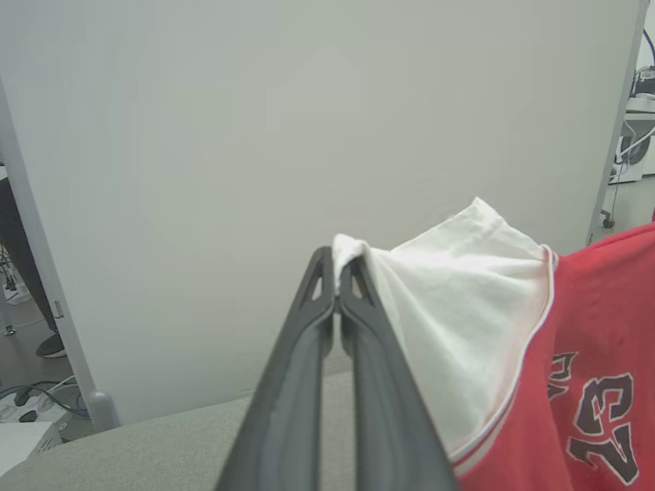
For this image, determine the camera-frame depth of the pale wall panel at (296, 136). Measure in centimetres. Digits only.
57.6
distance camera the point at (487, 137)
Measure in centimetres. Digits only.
67.4
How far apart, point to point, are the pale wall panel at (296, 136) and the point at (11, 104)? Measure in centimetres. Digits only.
42.8
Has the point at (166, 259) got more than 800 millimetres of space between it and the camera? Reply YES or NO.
NO.
